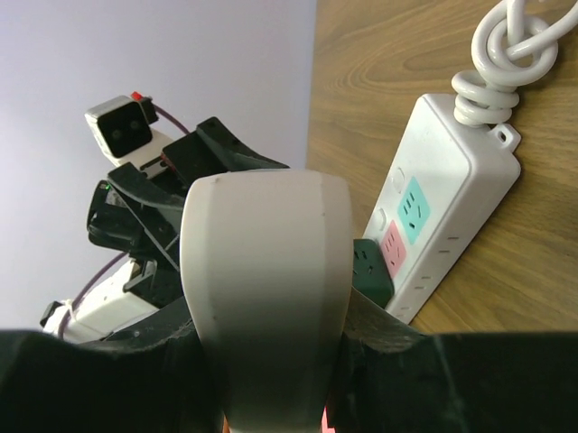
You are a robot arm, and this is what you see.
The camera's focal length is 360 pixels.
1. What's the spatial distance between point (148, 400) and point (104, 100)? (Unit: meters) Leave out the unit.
0.786
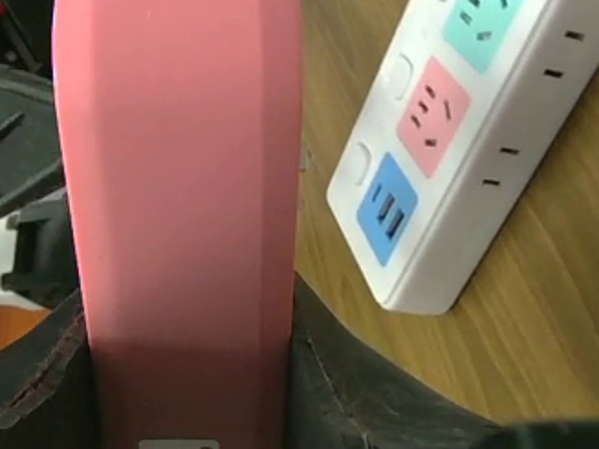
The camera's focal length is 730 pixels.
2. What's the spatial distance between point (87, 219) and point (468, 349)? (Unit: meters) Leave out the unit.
0.212
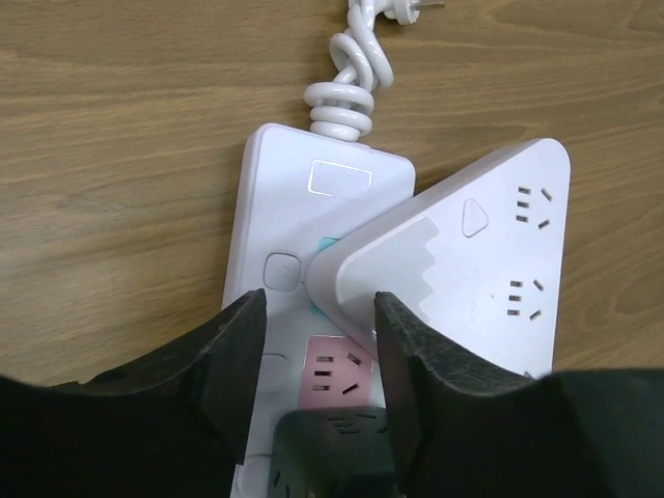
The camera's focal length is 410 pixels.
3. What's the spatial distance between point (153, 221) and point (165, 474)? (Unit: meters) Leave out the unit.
0.130
